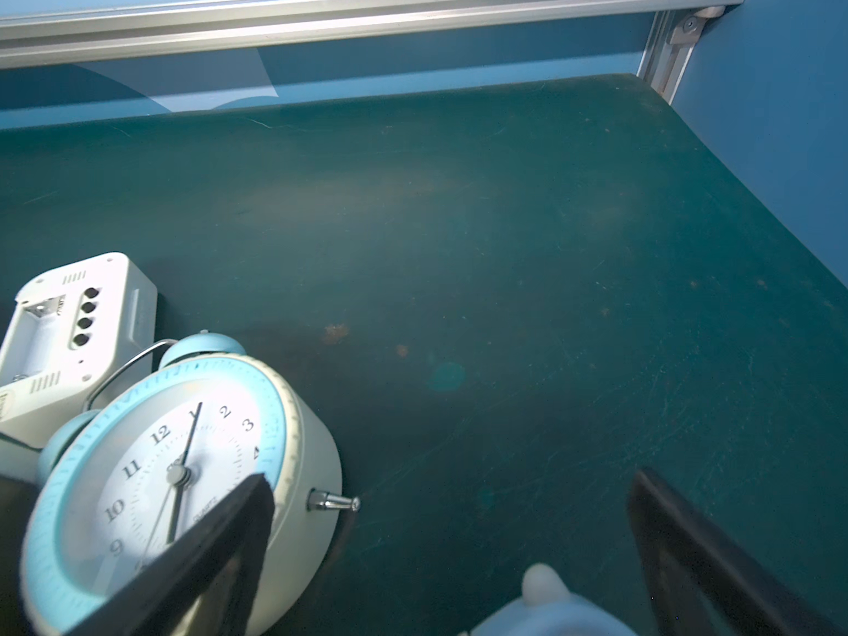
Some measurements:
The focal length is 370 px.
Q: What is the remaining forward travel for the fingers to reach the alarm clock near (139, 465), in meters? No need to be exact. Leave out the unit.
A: 0.03
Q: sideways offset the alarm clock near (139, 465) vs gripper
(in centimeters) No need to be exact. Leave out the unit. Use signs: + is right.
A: -11
